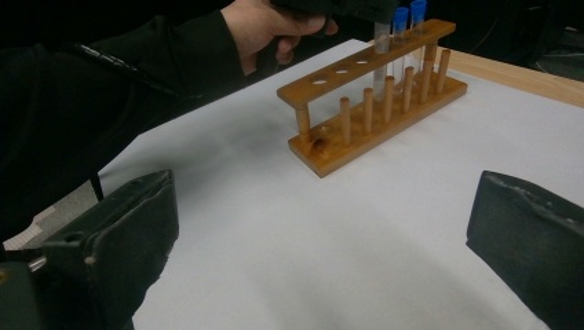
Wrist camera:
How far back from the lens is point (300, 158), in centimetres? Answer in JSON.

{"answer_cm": 34.9}

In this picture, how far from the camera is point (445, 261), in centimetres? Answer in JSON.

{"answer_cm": 23.7}

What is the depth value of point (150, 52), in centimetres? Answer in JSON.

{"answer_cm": 25.3}

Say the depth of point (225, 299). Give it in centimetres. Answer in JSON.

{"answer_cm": 24.4}

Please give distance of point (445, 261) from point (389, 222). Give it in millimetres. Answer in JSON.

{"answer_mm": 55}

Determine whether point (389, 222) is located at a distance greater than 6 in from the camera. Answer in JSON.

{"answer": true}

